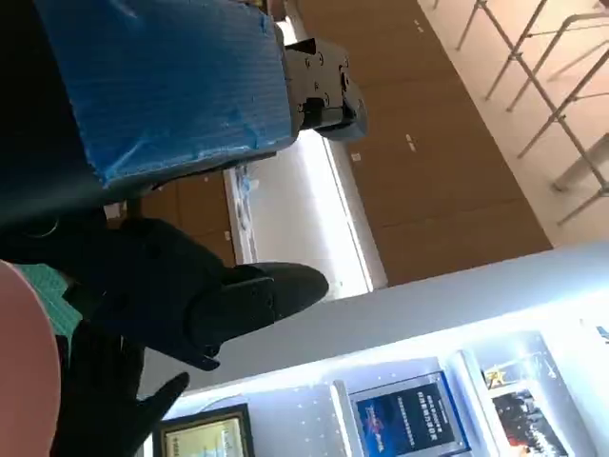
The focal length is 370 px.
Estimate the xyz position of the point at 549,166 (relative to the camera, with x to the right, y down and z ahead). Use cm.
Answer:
(150.9, -39.7, 226.5)

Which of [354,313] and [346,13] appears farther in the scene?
[346,13]

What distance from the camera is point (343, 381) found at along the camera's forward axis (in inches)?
41.40

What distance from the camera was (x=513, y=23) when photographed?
106.84 inches

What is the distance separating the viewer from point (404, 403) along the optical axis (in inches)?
40.58

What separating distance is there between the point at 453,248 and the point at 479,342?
2.817ft

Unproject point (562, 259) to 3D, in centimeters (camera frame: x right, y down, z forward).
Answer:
(73.0, 8.0, 104.0)

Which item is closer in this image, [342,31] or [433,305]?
[433,305]

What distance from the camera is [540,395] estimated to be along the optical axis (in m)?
1.046

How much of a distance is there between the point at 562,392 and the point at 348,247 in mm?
1184

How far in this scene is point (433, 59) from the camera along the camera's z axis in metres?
2.470

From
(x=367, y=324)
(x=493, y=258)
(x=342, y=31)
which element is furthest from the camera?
(x=342, y=31)

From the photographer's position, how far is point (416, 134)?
7.217 ft

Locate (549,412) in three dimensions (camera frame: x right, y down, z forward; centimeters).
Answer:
(68.4, 50.5, 102.6)

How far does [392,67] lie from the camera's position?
2.442 metres

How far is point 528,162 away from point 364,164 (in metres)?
1.052

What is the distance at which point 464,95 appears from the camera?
2.329 meters

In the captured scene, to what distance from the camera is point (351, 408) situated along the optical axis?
3.352 ft

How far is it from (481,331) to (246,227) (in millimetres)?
1349

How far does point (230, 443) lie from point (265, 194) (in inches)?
57.68

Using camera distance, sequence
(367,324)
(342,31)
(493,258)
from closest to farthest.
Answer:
1. (367,324)
2. (493,258)
3. (342,31)

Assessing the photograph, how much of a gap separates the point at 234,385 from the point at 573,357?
3.182ft

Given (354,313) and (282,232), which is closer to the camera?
(354,313)
